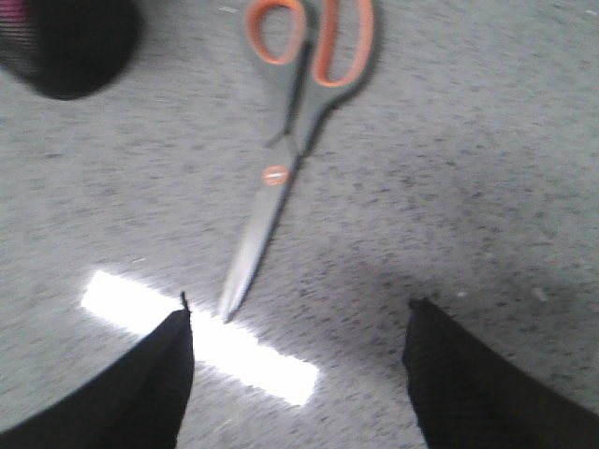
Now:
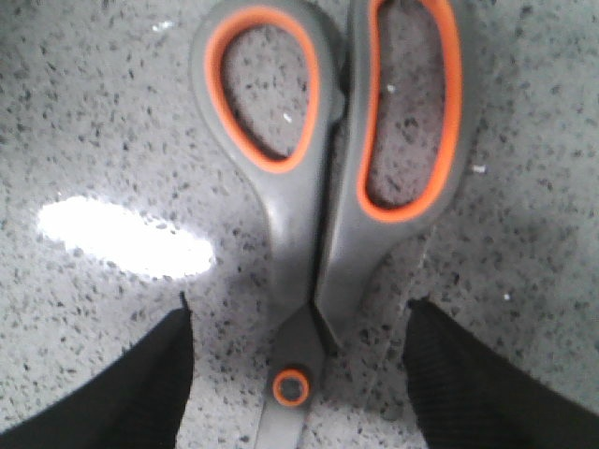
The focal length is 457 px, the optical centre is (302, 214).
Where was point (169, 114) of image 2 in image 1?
[227, 47]
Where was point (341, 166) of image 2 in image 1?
[308, 63]
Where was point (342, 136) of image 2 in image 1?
[312, 51]
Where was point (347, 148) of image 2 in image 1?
[312, 53]
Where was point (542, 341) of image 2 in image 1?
[421, 162]
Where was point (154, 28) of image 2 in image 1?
[220, 8]
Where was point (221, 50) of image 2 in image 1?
[253, 13]
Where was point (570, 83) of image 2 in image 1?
[431, 29]
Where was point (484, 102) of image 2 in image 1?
[386, 38]
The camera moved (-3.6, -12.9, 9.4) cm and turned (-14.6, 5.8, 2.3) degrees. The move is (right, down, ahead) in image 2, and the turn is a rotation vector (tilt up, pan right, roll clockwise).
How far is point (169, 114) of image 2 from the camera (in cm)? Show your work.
In image 1: (227, 47)
Lens distortion: small
Corrected for the turn = (227, 47) rotated by (14.6, -5.8, -2.3) degrees = (153, -104)
Parallax in y = -104 - 114 = -218 px
Pixels from centre = -104 - 214 = -318 px
Depth = (focal length * move down - pixels from centre * move ahead) / parallax = (457 * (-12.9) - (-318) * 9.4) / (-218) = (-5895.3 - (-2989.2)) / (-218) = -2906.1 / (-218) = 13.3 cm
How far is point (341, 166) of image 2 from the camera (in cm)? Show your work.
In image 1: (308, 63)
Lens distortion: small
Corrected for the turn = (308, 63) rotated by (14.6, -5.8, -2.3) degrees = (250, -82)
Parallax in y = -82 - 166 = -248 px
Pixels from centre = -82 - 214 = -296 px
Depth = (focal length * move down - pixels from centre * move ahead) / parallax = (457 * (-12.9) - (-296) * 9.4) / (-248) = (-5895.3 - (-2782.4)) / (-248) = -3112.9 / (-248) = 12.6 cm
